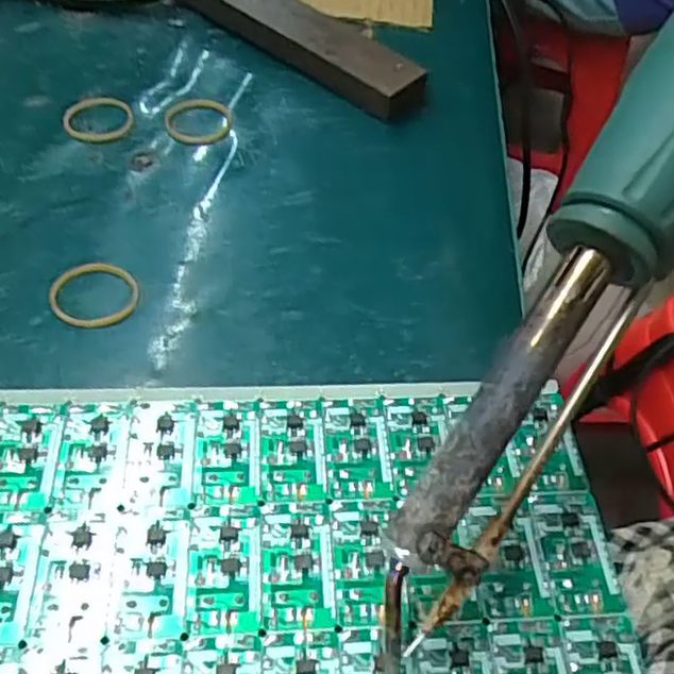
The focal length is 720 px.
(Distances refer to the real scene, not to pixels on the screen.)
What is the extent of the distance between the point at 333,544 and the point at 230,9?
0.285 m

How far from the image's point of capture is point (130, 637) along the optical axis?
0.178m

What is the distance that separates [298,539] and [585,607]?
0.078 metres

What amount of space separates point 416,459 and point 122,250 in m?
0.140

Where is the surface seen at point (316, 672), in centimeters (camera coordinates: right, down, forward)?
(-0.5, 8.2, 17.6)

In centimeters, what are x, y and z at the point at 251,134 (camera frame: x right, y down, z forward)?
(-3.9, -9.1, 32.5)

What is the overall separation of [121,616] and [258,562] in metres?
0.036

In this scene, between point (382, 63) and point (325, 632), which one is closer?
point (325, 632)

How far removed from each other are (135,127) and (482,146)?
16.1cm

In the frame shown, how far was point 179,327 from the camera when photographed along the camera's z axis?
0.832ft

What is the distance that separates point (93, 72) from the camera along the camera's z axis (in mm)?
344

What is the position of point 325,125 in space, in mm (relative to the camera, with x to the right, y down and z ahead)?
(-5, -98, 333)

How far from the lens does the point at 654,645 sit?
9.29 inches

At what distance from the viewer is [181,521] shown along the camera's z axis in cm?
19.8

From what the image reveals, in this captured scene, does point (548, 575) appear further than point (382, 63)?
No

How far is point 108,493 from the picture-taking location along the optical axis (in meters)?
0.202

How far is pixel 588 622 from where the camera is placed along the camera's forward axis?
0.618 ft

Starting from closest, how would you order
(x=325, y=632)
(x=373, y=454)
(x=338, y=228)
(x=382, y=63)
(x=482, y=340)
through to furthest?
(x=325, y=632) → (x=373, y=454) → (x=482, y=340) → (x=338, y=228) → (x=382, y=63)

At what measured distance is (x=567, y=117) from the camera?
130.9 cm

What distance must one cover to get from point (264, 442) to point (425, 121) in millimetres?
194

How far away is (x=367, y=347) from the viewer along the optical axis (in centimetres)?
25.5

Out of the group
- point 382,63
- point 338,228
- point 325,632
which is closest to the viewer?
point 325,632

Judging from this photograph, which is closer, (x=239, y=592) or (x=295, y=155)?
(x=239, y=592)
